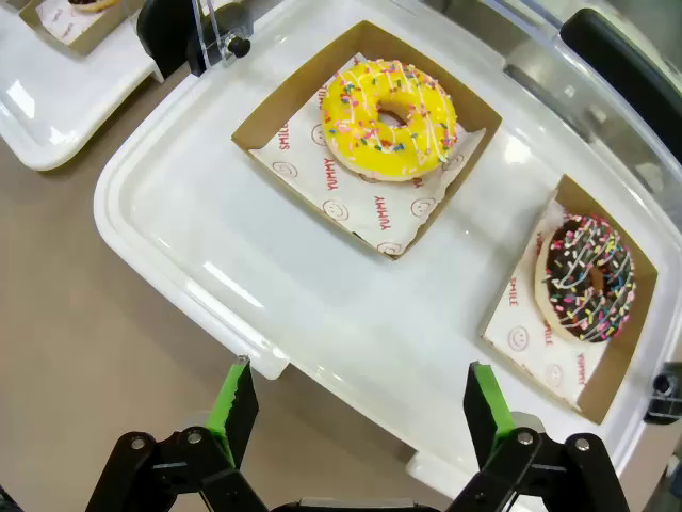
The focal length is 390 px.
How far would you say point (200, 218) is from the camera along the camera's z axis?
0.799ft

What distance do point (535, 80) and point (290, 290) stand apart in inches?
10.52

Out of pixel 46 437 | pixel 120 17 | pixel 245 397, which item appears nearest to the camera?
pixel 245 397

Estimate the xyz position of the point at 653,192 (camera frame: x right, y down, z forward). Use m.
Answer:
(0.303, -0.071, 0.283)

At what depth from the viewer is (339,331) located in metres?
0.24

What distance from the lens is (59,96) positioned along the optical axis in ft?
0.80

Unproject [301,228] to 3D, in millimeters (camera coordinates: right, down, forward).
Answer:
(-27, -24, 251)

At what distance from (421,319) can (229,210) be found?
0.15 metres

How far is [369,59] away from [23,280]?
32.4 cm

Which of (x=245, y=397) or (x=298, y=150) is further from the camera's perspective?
(x=298, y=150)

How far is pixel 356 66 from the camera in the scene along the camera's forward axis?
0.803ft

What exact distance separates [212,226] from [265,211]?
37 millimetres

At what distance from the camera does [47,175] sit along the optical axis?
242 mm

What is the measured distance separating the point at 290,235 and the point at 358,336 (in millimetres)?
79

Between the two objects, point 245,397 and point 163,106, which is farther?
point 163,106

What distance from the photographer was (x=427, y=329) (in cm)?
24.9

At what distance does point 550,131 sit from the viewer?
28.9cm

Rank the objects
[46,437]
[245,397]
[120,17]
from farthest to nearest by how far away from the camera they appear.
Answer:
[120,17]
[46,437]
[245,397]

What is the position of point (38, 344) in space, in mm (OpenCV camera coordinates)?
(-228, 59, 223)

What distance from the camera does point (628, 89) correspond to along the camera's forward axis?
0.08 m

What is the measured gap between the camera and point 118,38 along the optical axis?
254 millimetres

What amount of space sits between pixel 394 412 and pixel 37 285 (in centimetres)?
27.7
